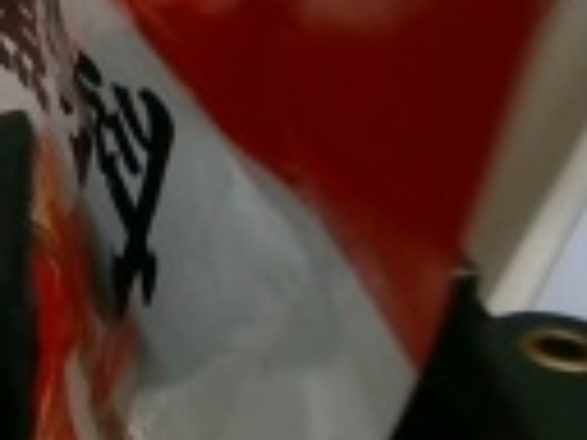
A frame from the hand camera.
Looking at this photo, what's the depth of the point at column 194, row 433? about 71 mm
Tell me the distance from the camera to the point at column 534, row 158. about 125 mm
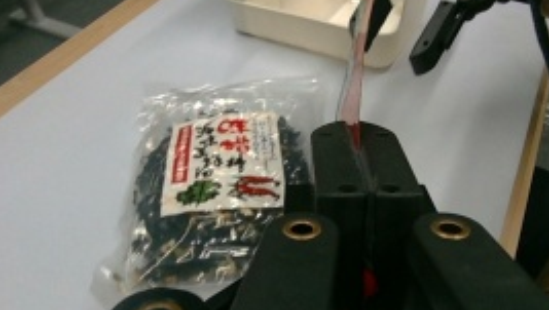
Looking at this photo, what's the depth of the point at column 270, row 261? about 70 mm
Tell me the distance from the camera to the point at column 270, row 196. about 365 mm
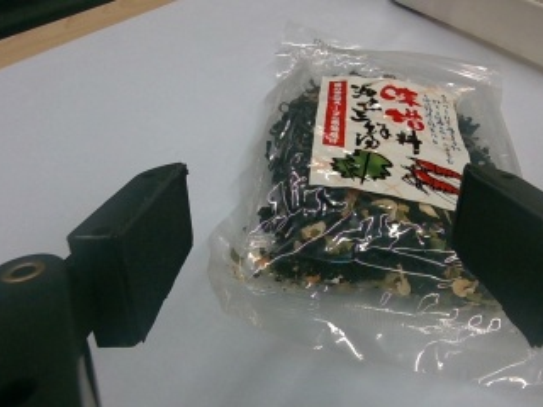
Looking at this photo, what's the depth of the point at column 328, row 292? about 175 mm
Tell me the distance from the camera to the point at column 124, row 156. about 248 mm
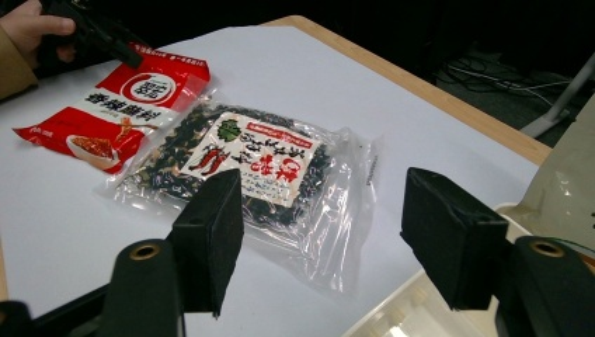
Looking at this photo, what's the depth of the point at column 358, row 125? about 401 mm
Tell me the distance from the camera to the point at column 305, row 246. about 276 mm
